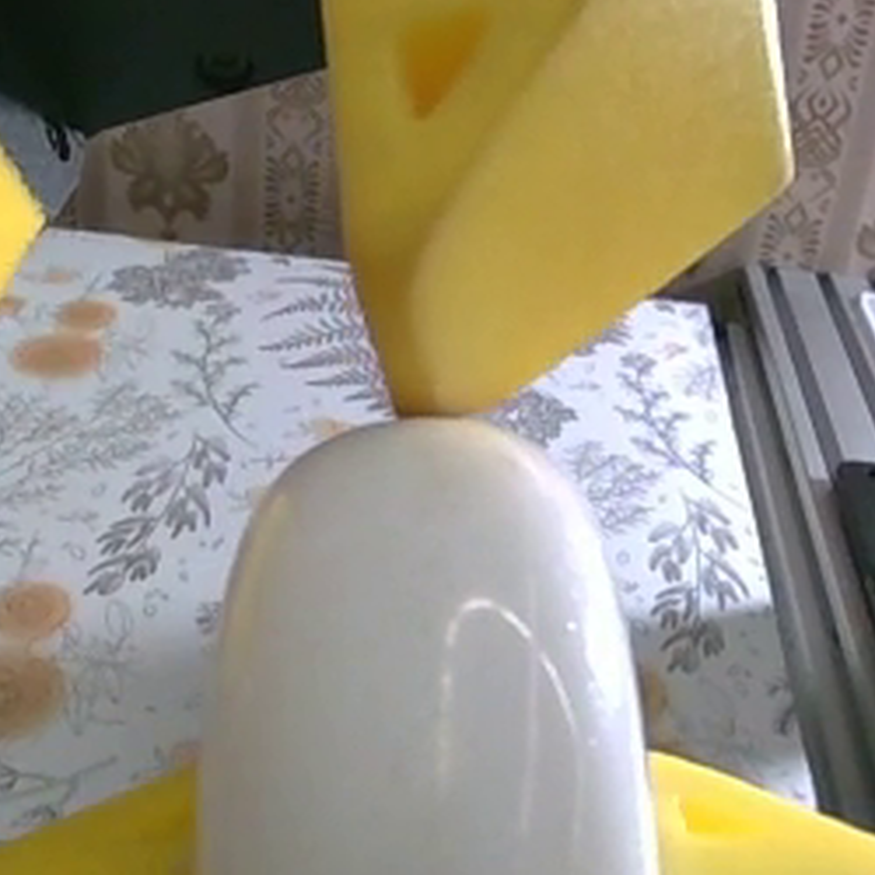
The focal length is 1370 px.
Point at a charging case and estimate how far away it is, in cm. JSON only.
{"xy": [425, 817], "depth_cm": 5.3}
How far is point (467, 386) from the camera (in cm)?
7.3
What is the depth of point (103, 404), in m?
0.583
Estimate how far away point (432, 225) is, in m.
0.069
